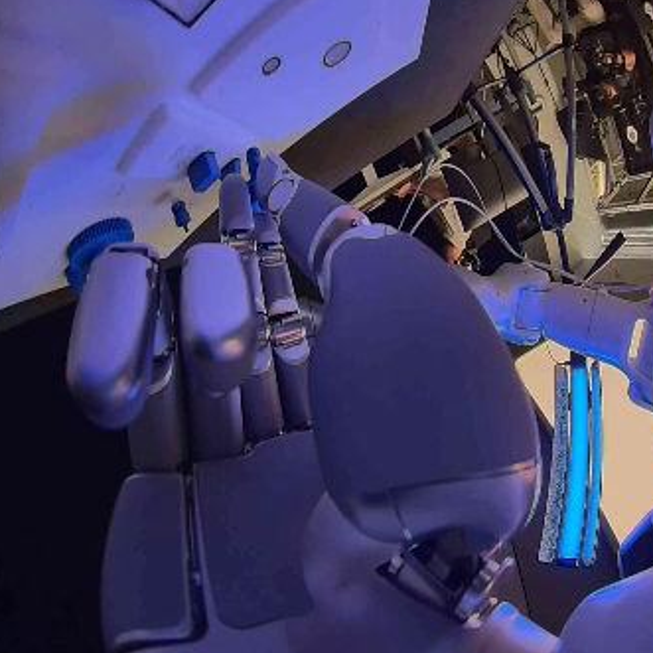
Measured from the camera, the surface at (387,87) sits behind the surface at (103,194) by 11.2 cm.
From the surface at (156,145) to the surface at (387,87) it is 25.1 cm.
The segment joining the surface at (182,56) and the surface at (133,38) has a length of 2.9 cm.
